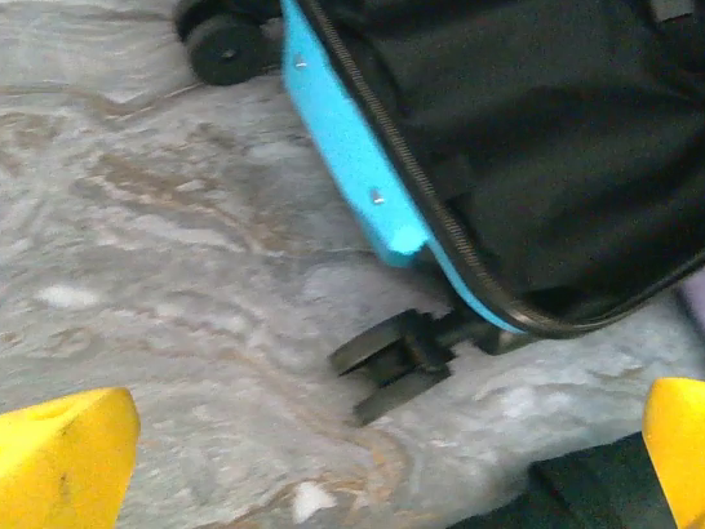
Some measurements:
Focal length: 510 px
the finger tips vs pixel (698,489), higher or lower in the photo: Higher.
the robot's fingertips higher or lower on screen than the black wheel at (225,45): Lower.
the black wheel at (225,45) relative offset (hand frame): Left 11 centimeters; up 3 centimeters; forward 29 centimeters.
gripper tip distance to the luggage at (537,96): 33 centimeters.
